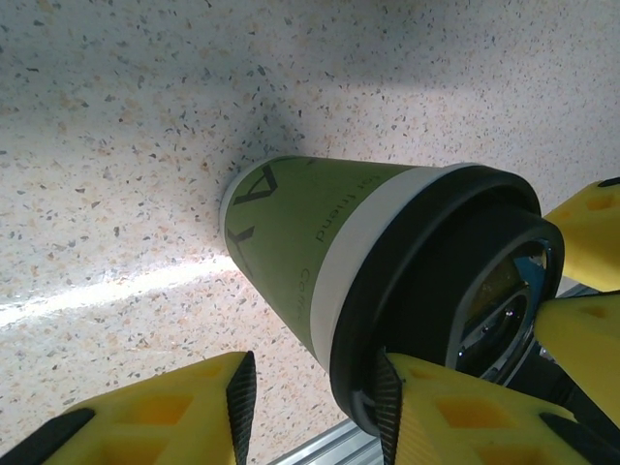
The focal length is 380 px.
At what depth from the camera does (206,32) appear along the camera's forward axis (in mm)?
157

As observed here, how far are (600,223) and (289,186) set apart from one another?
11.4 centimetres

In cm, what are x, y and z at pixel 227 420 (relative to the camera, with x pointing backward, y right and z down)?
(-6.7, -1.5, 3.4)

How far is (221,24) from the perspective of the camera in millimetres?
159

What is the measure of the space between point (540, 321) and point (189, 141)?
0.151m

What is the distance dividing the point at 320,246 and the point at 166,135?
9.5cm

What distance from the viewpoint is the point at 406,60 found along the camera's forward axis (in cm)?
22.5

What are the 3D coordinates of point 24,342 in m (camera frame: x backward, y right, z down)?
(-0.152, -0.116, 0.045)

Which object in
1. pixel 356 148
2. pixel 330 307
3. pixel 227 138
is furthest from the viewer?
pixel 356 148

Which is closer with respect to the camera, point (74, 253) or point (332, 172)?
point (332, 172)

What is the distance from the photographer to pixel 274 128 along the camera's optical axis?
0.618ft

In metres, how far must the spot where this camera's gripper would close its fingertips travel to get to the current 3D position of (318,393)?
0.198

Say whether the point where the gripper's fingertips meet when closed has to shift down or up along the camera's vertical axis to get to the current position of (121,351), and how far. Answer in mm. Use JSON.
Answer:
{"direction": "down", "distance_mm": 22}

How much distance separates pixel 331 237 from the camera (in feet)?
0.340

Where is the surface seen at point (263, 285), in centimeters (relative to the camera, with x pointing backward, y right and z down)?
(-13.6, -1.7, 1.9)

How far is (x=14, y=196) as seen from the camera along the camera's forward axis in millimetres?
136

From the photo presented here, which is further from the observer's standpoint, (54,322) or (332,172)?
(54,322)

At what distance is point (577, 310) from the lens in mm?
109

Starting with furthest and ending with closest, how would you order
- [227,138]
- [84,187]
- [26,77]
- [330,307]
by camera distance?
[227,138] → [84,187] → [26,77] → [330,307]

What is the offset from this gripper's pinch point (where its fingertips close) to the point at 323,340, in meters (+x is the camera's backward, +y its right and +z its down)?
(-0.004, 0.002, -0.006)

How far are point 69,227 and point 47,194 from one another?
1.5 centimetres

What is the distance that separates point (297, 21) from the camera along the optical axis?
178 millimetres

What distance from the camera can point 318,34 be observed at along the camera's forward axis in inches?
7.35

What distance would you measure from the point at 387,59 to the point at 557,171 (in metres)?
0.284

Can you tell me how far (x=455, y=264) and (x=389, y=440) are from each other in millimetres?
41

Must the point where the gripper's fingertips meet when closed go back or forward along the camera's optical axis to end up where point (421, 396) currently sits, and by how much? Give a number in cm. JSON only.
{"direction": "back", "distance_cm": 2.6}

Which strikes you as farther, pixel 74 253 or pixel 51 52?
pixel 74 253
